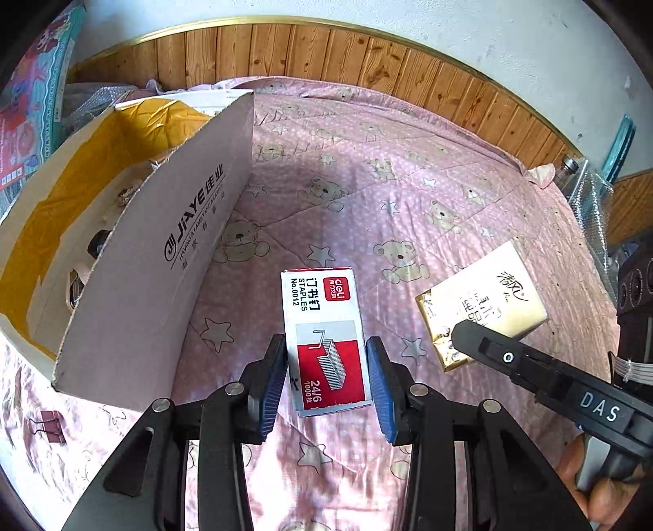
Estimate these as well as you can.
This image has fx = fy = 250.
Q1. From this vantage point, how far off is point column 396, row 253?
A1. 27.9 centimeters

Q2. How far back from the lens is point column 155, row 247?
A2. 12.3 centimeters

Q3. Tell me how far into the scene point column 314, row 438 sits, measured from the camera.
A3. 16.0 centimeters

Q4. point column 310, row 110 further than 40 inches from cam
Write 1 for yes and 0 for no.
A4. 0

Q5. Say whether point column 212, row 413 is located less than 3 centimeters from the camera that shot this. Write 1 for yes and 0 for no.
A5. 0

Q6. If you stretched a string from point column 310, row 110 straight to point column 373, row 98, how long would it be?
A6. 18.4 centimeters

